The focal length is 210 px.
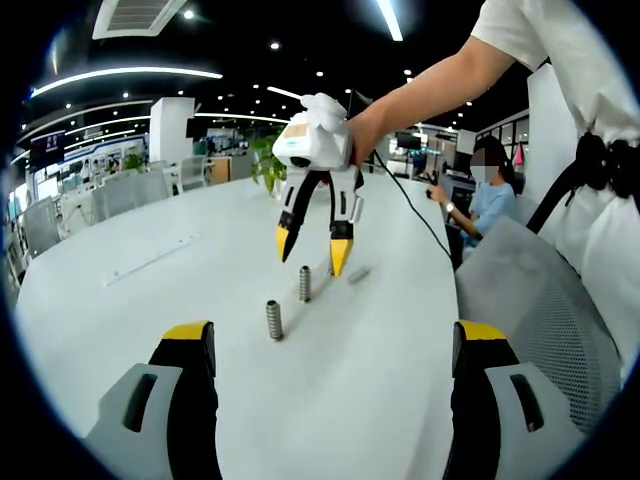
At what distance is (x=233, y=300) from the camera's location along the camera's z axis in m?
0.284

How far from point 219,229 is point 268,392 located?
454mm

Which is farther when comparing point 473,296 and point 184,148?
point 184,148

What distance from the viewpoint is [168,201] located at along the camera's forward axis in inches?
29.78

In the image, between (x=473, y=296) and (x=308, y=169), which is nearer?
(x=308, y=169)

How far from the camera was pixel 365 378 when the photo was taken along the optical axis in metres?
0.187

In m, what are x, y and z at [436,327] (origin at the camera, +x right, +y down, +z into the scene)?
(0.152, 0.132, 0.255)

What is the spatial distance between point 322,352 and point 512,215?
3.717 feet

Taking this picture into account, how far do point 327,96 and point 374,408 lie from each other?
1.019 ft

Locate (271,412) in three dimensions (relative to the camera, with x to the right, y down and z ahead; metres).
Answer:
(-0.055, 0.167, 0.142)

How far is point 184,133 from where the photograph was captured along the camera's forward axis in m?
4.118

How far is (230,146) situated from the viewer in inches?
224.21

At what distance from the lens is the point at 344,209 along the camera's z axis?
0.797 ft

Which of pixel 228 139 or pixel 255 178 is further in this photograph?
pixel 228 139

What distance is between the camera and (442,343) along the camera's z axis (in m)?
0.226

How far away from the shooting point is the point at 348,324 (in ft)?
0.867

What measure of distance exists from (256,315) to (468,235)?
45.52 inches

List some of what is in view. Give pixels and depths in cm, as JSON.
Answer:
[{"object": "person", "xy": [490, 195], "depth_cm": 89.5}]
